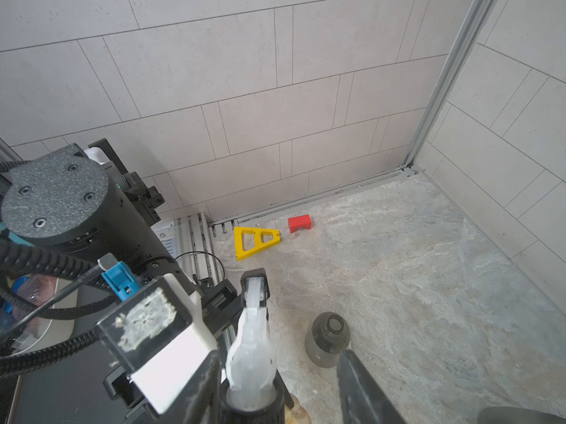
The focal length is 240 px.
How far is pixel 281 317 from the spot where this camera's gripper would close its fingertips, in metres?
0.478

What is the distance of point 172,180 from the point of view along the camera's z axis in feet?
2.037

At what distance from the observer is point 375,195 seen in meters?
0.750

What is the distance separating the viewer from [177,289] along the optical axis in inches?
4.46

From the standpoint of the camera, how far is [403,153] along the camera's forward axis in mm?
839

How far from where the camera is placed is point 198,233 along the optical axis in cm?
67.8

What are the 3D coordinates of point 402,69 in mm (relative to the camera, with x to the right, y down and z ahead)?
(295, -329, 613)

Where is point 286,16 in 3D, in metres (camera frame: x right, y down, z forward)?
(0.005, -0.337, 0.461)

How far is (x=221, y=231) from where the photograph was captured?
27.57 inches

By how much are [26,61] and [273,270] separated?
57.5 centimetres

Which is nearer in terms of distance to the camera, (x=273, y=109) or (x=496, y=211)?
(x=273, y=109)

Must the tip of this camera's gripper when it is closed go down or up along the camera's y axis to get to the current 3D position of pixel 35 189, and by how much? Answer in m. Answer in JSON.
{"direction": "up", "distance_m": 0.068}

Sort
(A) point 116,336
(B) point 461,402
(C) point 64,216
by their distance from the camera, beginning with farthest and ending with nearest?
1. (B) point 461,402
2. (C) point 64,216
3. (A) point 116,336

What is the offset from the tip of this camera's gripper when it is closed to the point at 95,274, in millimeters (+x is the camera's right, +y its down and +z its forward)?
(-90, -27, 20)

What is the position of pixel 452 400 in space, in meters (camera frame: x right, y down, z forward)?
(0.323, 0.336, 0.440)

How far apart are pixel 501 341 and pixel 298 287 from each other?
0.444 m

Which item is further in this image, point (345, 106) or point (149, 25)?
point (345, 106)

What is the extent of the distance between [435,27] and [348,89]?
0.715ft

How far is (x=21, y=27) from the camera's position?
0.359 m

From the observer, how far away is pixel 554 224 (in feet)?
1.709

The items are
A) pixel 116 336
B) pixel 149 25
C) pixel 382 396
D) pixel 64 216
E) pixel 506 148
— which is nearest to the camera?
pixel 382 396

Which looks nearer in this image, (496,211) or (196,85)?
(196,85)

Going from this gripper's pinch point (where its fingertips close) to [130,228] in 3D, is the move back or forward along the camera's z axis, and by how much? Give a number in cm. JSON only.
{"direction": "forward", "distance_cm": 7.5}

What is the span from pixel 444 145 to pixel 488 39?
24.1 centimetres

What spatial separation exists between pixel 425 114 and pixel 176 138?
0.703m

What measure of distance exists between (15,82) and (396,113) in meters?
0.830

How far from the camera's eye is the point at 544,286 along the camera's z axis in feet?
1.843
